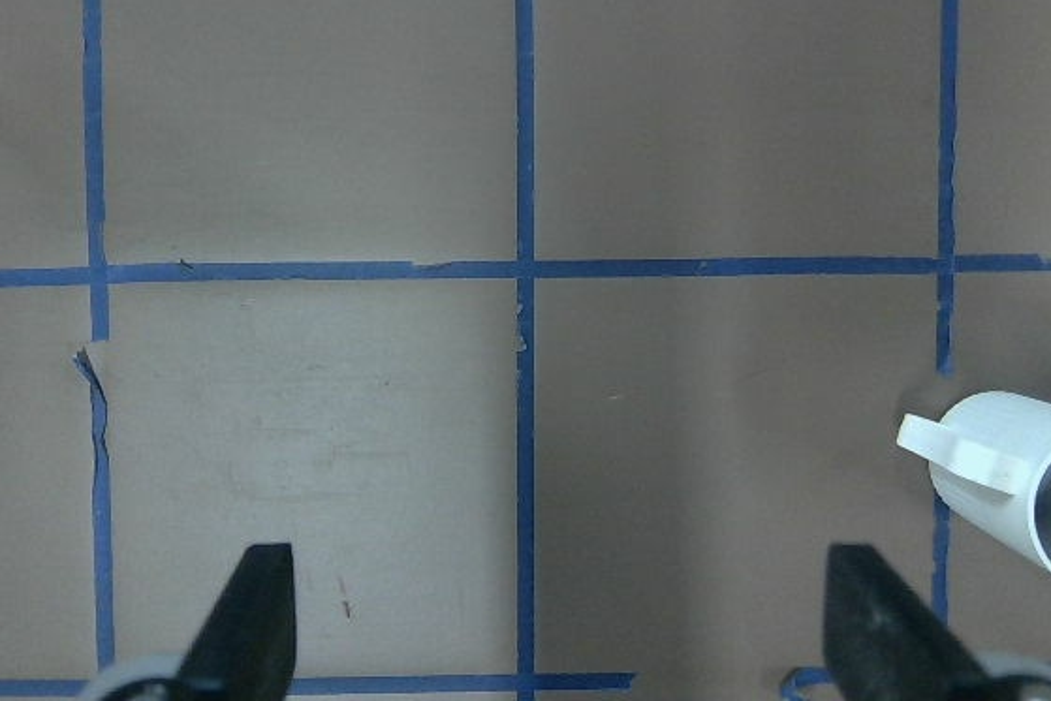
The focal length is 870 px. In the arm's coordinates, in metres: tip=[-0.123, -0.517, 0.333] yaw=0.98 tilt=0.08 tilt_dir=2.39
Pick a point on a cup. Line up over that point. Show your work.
Cup: pixel (1018, 474)
Where the gripper would land: (502, 339)
Offset right in the picture ~ 0.240 m
Offset up in the picture ~ -0.056 m
Picture right, in the arm's axes = (cos(yaw), sin(yaw)) = (cos(0.98), sin(0.98)) = (0.557, 0.830)
Picture up, in the arm's axes = (-sin(yaw), cos(yaw)) = (-0.830, 0.557)
Move = offset right * picture right + offset up * picture up = 0.240 * (0.557, 0.830) + (-0.056) * (-0.830, 0.557) = (0.180, 0.168) m
Target = tip + move = (-0.123, -0.517) + (0.180, 0.168) = (0.057, -0.349) m
Length of the move = sqrt(0.180**2 + 0.168**2) = 0.246 m
Lined up before the move (within 0.02 m)? 0.246 >= 0.02, so no
